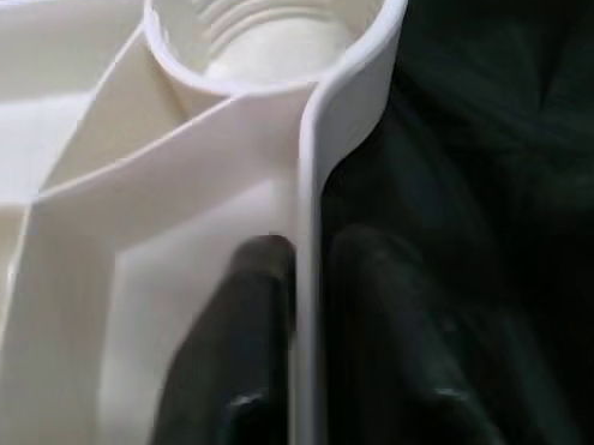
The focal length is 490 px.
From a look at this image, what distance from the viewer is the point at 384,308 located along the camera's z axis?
0.066 m

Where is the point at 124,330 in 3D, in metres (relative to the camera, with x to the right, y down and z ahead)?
(-0.040, 0.025, 0.113)

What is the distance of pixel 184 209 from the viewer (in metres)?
0.117

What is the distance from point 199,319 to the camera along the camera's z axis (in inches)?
2.82

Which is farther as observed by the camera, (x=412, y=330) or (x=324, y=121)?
(x=324, y=121)

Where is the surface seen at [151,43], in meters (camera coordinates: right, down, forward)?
(-0.034, -0.041, 0.111)

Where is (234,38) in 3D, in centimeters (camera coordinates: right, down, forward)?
(-1.7, -5.1, 13.4)

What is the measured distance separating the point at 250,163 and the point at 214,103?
0.052 ft

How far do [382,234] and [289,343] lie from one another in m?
0.026

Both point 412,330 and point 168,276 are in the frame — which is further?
point 168,276

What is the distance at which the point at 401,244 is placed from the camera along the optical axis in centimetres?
8.2

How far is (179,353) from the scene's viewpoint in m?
0.068

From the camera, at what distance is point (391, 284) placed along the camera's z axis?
0.226ft

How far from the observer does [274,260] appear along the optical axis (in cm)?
7.7

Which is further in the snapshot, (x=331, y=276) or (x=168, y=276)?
(x=168, y=276)

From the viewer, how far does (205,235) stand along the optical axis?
0.118 m

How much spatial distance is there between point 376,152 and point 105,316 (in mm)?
78

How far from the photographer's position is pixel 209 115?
0.101 meters

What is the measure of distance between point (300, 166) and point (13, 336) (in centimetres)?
7.1

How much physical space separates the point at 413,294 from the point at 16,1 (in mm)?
136

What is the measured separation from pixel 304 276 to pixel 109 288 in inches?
2.42
